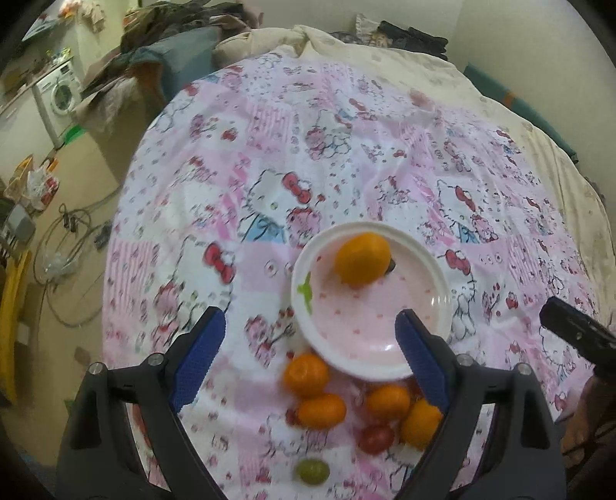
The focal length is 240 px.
<question>Range to the bed cover at (346,162)?
A) 373.5 cm B) 36.6 cm C) 172.2 cm D) 79.4 cm</question>
<answer>B</answer>
<question>How long would a straight line from the bed cover at (346,162) to pixel (459,157) be?
A) 27.6 cm B) 13.4 cm C) 39.7 cm D) 19.2 cm</question>
<answer>A</answer>
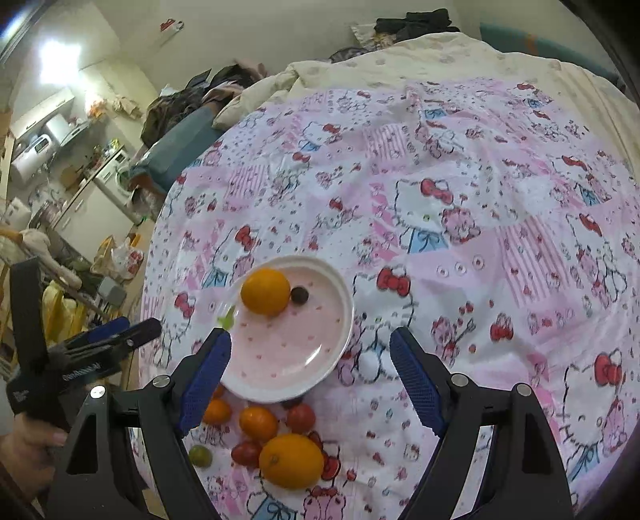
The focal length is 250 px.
<question>Range to pixel (395,403)?
A) 4.7 cm B) 19.8 cm C) 9.6 cm D) 2.3 cm</question>
<answer>B</answer>
<question>How long would a straight line from the plate at (335,344) to the cherry tomatoes at (300,418) be?
A) 8.8 cm B) 4.5 cm C) 17.2 cm</question>
<answer>A</answer>
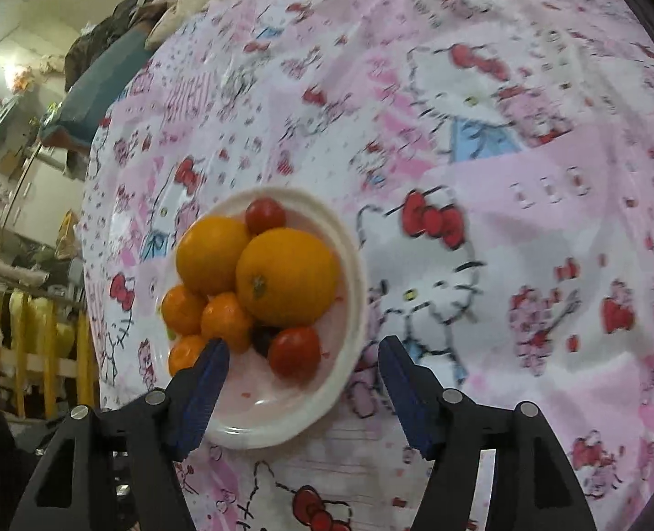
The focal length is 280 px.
<question>Range to the white plate at (346,258)?
A) 16.8 cm B) 76.0 cm C) 27.8 cm D) 45.9 cm</question>
<answer>A</answer>
<question>How long would a straight line from pixel (334,200) to the red tomato at (294,352) be?
A) 5.8 cm B) 11.0 cm C) 20.9 cm</question>
<answer>B</answer>
